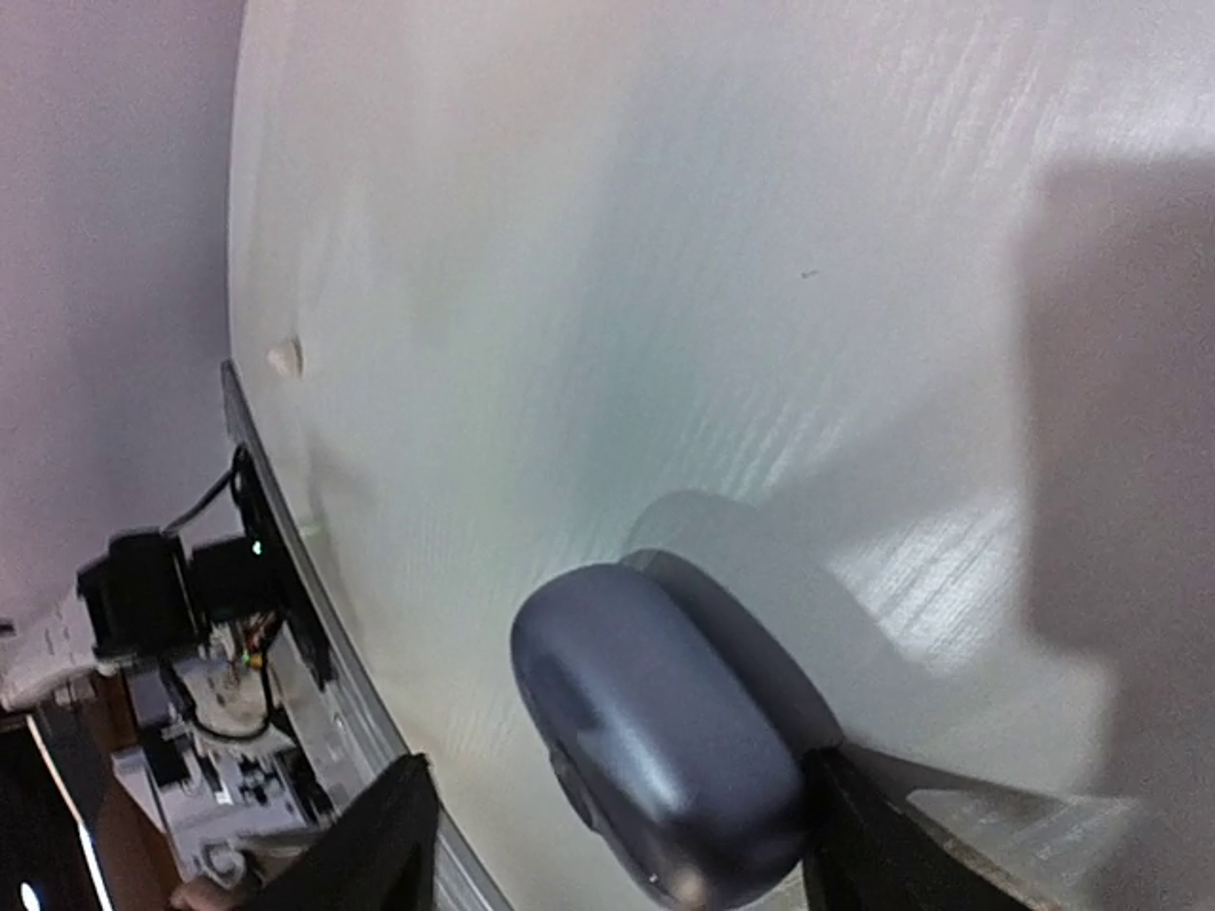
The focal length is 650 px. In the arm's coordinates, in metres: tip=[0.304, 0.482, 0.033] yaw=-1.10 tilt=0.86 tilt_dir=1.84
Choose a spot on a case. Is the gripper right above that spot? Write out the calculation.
Case: at (655, 733)
Going straight down, the gripper lands at: (618, 787)
Gap right in the image ≈ 0.010 m
Gap up in the image ≈ 0.018 m
Image right, in the arm's axes = (cos(yaw), sin(yaw)) = (cos(-1.10), sin(-1.10)) = (0.454, -0.891)
Image up, in the arm's axes = (-sin(yaw), cos(yaw)) = (0.891, 0.454)
Move = gap right * image right + gap up * image up = 0.010 * (0.454, -0.891) + 0.018 * (0.891, 0.454) = (0.021, -0.001) m
Goal = tip + move = (0.304, 0.482) + (0.021, -0.001) = (0.325, 0.481) m
Length of the move = sqrt(0.021^2 + (-0.001)^2) = 0.021 m
Lined up (within 0.02 m)? 0.021 >= 0.02, so no
